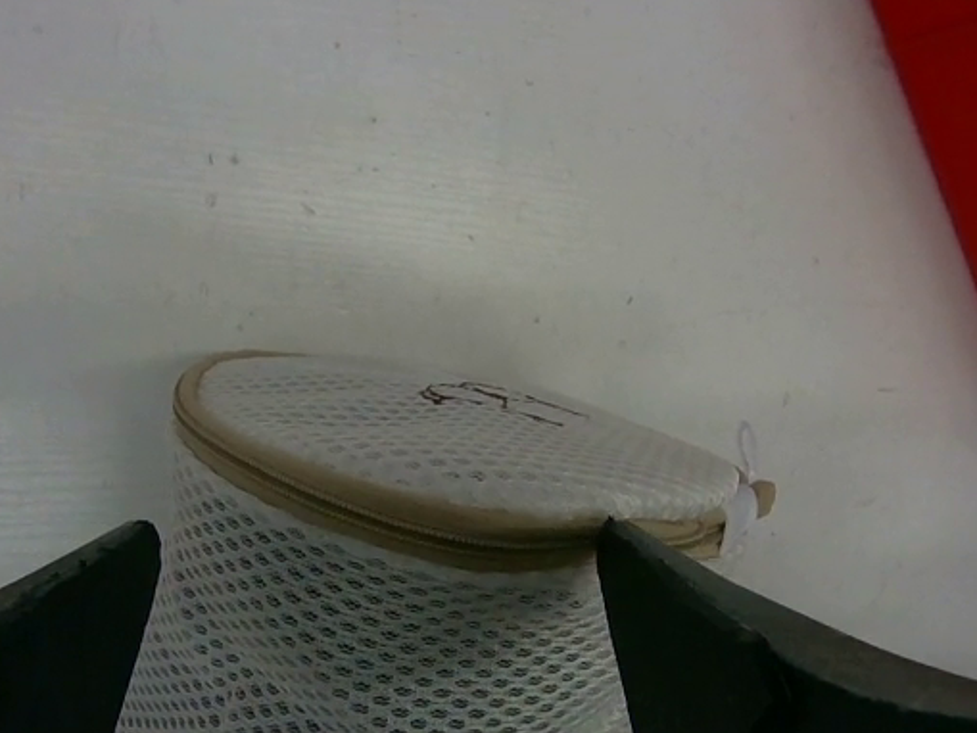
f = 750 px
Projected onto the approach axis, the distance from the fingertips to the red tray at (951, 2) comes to two hundred thirty-eight millimetres.
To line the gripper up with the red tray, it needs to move two hundred nineteen millimetres to the right.
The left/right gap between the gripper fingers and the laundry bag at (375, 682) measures three millimetres to the left.
